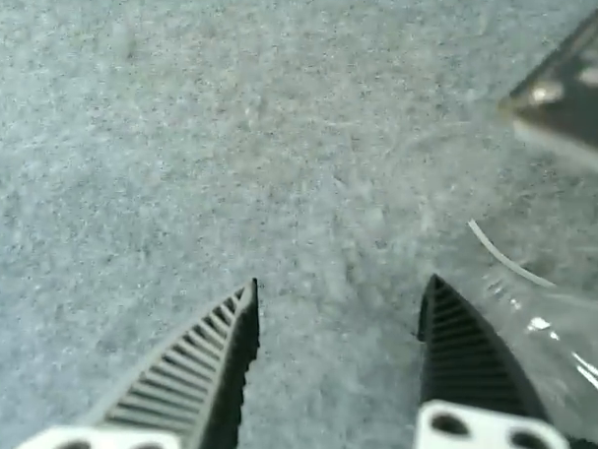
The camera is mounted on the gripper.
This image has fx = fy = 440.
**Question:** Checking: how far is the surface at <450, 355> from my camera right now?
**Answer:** 9.4 cm or so.

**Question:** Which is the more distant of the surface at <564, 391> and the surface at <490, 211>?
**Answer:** Farther: the surface at <490, 211>

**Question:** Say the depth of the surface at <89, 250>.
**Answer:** It's about 22.2 cm away.

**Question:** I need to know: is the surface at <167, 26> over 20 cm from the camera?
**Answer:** yes

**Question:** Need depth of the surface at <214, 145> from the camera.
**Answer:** The depth is 23.2 cm.

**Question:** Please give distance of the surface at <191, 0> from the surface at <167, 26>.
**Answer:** I'd say 2.1 cm.

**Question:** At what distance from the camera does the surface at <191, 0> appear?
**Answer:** It's 26.0 cm away.

